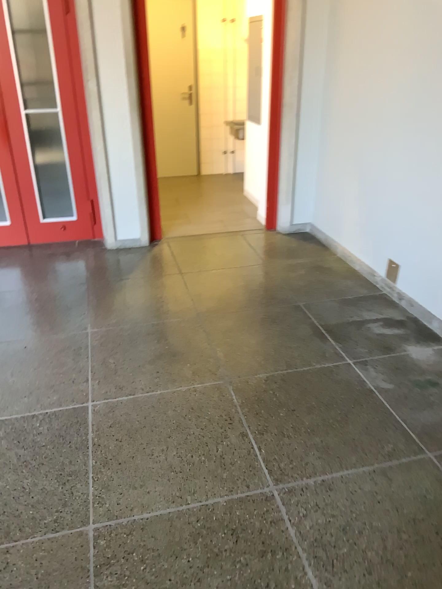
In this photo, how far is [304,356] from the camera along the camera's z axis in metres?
2.65

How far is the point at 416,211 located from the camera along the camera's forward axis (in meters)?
2.94

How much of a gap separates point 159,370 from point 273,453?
31.8 inches

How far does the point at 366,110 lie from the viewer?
334cm

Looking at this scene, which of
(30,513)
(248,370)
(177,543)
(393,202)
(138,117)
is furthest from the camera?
(138,117)

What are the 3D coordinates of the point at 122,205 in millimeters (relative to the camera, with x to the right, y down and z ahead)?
(-810, -688, 4043)

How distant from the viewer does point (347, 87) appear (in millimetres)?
3547

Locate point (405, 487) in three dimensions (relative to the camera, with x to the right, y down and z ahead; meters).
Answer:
(0.70, 0.75, 1.85)

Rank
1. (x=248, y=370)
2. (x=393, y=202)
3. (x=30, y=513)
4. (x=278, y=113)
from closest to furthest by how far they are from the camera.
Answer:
(x=30, y=513) < (x=248, y=370) < (x=393, y=202) < (x=278, y=113)

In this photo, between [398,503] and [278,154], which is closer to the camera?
[398,503]

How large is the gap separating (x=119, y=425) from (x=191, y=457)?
38 cm

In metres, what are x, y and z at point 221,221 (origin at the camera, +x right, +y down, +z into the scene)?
(0.01, -0.65, 4.74)

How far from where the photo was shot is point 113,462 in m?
1.99

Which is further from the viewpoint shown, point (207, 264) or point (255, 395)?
point (207, 264)

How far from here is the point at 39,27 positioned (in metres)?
3.62

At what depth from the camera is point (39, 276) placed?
12.0 feet

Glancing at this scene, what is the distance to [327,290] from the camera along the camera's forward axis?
338 centimetres

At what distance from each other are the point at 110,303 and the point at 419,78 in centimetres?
230

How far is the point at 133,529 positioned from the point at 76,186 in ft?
9.89

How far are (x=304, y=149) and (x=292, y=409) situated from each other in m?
2.69

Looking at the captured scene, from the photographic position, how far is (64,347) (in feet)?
9.04

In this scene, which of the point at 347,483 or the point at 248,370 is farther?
the point at 248,370

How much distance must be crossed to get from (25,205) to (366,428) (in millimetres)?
3247
